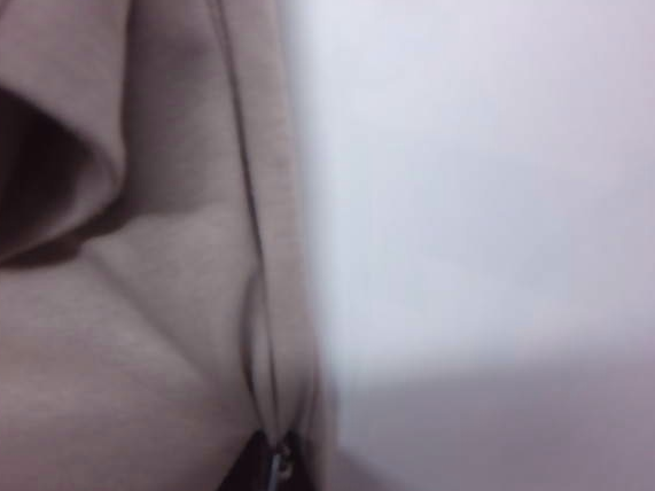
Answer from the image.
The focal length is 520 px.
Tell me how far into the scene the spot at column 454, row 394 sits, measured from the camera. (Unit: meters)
Roughly 0.110 meters from the viewpoint.
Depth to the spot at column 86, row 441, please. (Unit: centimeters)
I'd say 12.9 centimeters.
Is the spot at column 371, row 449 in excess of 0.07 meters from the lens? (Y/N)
Y
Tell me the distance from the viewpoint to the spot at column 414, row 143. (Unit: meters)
It's about 0.104 meters away.
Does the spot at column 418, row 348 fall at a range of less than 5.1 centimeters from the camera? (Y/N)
N
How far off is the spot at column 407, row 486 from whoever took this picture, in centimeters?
About 11.5 centimeters from the camera.
